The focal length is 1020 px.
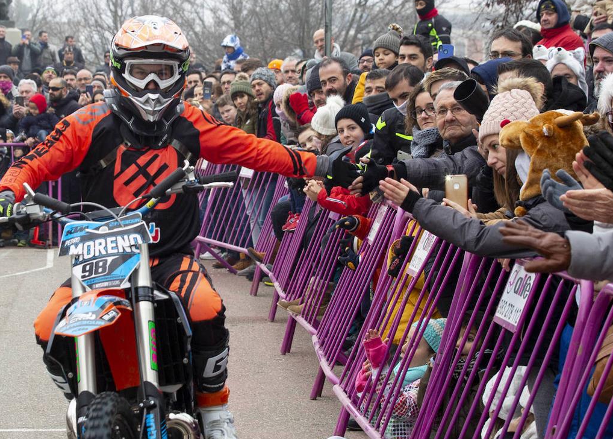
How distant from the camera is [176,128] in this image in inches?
197

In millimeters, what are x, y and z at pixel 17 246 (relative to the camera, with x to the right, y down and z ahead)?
(-4073, 386, 14371)

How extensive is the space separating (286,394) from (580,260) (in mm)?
3980

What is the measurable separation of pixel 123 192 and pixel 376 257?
69.3 inches

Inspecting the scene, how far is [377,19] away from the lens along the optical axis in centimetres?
3368

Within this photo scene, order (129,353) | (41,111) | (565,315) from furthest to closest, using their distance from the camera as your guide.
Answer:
(41,111) > (129,353) > (565,315)

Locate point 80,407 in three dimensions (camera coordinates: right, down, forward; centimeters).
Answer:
(-87, 72, 395)

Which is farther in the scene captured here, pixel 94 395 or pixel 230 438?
pixel 230 438

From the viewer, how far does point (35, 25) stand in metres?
44.2

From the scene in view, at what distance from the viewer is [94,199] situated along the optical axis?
4.84 m

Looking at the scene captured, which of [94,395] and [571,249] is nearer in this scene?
[571,249]

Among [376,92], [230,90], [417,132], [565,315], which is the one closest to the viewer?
[565,315]

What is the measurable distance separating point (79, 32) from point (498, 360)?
40782 millimetres

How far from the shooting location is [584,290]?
11.4 feet

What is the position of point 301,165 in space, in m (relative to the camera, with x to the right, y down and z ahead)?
(-0.02, -0.27, 5.18)

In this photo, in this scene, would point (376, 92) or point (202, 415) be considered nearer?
point (202, 415)

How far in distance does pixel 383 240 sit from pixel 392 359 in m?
1.04

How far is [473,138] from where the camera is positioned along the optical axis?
227 inches

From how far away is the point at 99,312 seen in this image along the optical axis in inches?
153

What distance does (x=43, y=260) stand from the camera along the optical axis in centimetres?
1288

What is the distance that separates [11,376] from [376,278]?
2840 millimetres

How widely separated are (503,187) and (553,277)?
42.9 inches

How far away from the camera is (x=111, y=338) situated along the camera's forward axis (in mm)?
4365
